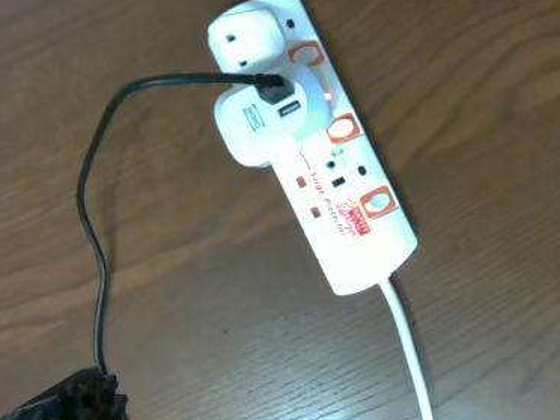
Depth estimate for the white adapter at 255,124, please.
Roughly 0.296 m.
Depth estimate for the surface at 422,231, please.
Roughly 0.334 m.
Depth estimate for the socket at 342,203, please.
Roughly 0.319 m.
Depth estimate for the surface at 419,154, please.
Roughly 0.333 m.
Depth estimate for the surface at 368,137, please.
Roughly 0.340 m.
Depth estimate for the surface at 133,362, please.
Roughly 0.379 m.
